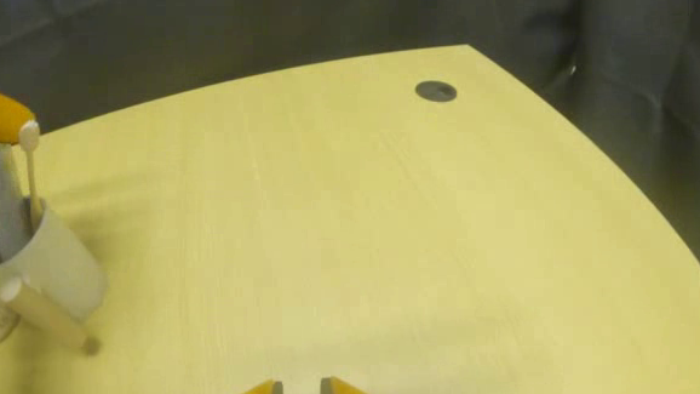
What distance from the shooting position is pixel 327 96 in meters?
0.511

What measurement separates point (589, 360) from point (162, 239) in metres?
0.387

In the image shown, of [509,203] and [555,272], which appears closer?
[555,272]

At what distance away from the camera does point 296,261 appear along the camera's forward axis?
31.4 cm

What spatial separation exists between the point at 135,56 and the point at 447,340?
59.7 centimetres

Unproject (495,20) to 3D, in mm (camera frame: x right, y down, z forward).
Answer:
(260, -344, 578)

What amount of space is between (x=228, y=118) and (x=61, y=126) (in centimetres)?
35.6

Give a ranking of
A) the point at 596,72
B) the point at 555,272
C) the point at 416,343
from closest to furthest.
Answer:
the point at 416,343 < the point at 555,272 < the point at 596,72

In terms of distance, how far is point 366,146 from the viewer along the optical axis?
0.423 metres

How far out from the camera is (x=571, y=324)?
252 mm

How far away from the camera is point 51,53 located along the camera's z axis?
1.488 feet

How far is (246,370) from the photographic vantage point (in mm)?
243

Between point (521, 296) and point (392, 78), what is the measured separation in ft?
1.274

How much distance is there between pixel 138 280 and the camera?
0.302m

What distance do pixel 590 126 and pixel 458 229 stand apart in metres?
0.400

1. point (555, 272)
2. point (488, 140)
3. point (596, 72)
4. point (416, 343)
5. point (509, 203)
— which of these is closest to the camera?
point (416, 343)

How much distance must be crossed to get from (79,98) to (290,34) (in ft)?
1.232

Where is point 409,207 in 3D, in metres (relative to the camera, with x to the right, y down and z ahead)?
(0.055, 0.011, 0.351)

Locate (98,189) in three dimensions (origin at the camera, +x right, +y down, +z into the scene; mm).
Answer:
(-298, -12, 396)

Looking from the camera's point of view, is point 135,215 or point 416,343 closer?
point 416,343

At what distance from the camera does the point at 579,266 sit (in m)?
0.289

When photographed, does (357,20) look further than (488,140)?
Yes

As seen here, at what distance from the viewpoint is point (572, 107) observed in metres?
0.566
